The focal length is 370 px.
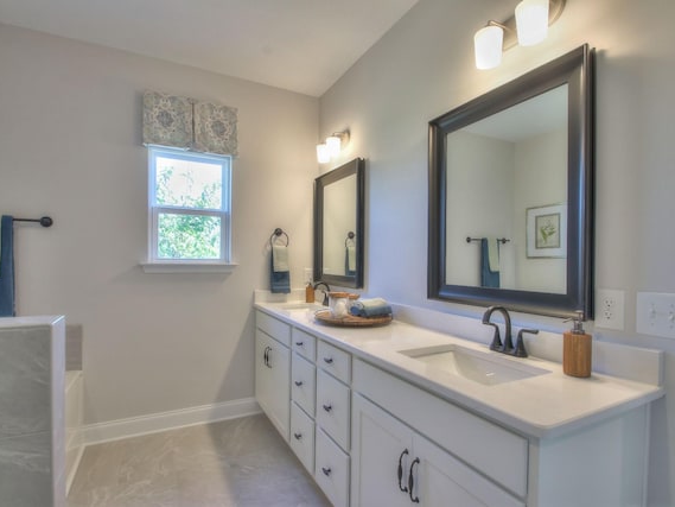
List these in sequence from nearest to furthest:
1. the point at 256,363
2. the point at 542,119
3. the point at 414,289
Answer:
the point at 542,119, the point at 414,289, the point at 256,363

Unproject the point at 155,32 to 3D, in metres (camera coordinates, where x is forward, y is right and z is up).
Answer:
(2.33, -1.11, 1.35)

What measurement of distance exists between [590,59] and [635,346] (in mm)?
895

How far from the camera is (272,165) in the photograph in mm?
2975

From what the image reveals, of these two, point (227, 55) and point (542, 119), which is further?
point (227, 55)

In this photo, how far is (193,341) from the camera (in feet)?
9.00

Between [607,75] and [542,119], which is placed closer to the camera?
[607,75]

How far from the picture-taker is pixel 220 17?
7.02ft

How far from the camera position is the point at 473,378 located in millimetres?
1427

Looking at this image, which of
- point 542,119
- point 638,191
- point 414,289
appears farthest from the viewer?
point 414,289

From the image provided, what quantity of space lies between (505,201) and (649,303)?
61 centimetres

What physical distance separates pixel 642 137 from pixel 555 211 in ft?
1.06

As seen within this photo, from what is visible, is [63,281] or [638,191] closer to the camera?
[638,191]

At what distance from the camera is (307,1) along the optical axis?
6.51 feet

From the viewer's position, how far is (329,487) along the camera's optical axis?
5.53ft

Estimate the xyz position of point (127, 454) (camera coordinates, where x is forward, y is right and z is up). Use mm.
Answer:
(2347, -1291, -1238)

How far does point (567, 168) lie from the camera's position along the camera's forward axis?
48.0 inches

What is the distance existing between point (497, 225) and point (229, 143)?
2.05 metres

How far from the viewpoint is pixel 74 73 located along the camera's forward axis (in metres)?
2.43

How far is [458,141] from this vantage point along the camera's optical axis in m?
1.71

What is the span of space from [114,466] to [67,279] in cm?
116

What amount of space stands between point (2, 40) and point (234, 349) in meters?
2.39

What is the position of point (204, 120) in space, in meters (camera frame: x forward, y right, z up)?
(2.69, -0.94, 0.95)
